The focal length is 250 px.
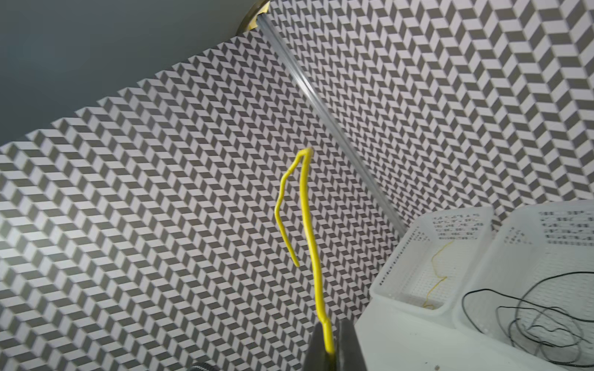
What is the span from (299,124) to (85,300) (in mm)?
728

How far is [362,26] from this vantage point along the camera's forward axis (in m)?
0.606

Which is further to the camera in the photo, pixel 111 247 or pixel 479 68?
pixel 111 247

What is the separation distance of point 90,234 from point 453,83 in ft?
3.010

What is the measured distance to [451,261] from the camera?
2.409 ft

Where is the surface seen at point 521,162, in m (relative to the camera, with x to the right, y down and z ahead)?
(0.503, -0.049, 0.505)

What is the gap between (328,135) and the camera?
0.912 m

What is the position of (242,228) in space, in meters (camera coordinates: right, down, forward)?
(-0.159, 0.124, 0.768)

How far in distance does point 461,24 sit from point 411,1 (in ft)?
0.371

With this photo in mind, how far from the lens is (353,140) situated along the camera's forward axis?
894 millimetres

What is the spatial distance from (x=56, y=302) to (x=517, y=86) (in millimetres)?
1071

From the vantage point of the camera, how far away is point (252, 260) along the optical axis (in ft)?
2.510

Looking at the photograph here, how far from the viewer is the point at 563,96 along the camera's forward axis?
39.2 cm

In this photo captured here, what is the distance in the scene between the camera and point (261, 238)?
0.782m

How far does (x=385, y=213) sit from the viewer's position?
94.5 cm

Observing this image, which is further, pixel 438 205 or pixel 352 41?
pixel 438 205

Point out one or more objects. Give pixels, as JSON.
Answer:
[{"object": "yellow cable", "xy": [309, 223]}]

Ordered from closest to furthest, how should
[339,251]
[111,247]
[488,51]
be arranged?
[488,51]
[111,247]
[339,251]
